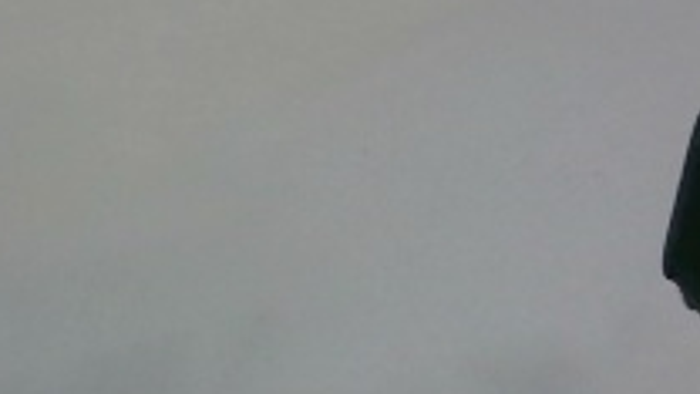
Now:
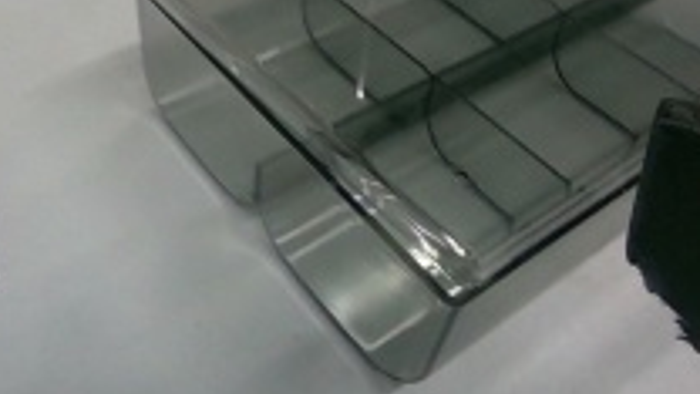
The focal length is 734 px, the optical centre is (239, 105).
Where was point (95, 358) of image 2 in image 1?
[448, 168]
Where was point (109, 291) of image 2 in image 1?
[451, 135]
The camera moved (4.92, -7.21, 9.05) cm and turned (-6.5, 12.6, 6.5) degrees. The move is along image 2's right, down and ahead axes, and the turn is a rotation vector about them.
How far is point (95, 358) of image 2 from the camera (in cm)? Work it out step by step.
In image 1: (448, 168)
Lens distortion: small
With the camera's turn undone = (448, 168) rotated by (6.5, -12.6, -6.5) degrees = (282, 69)
Disparity in y = 69 - 358 = -289 px
Pixels from centre = 69 - 105 = -36 px
Depth = (focal length * move down - pixels from centre * move ahead) / disparity = (734 * (-7.21) - (-36) * 9.05) / (-289) = (-5292.14 - (-325.8)) / (-289) = -4966.34 / (-289) = 17.2 cm
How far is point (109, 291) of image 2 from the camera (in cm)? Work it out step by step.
In image 1: (451, 135)
Lens distortion: small
With the camera's turn undone = (451, 135) rotated by (6.5, -12.6, -6.5) degrees = (282, 37)
Disparity in y = 37 - 291 = -254 px
Pixels from centre = 37 - 105 = -68 px
Depth = (focal length * move down - pixels from centre * move ahead) / disparity = (734 * (-7.21) - (-68) * 9.05) / (-254) = (-5292.14 - (-615.4)) / (-254) = -4676.74 / (-254) = 18.4 cm
